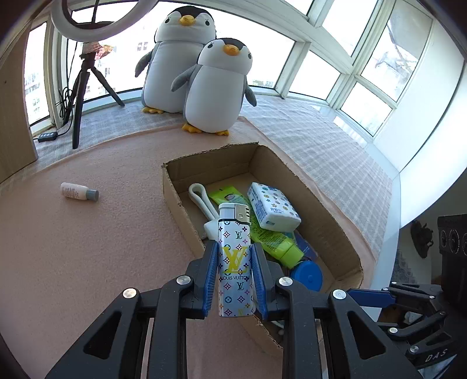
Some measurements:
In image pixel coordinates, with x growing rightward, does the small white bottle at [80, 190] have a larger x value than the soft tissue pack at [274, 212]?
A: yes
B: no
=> B
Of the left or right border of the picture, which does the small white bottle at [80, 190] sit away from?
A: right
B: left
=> A
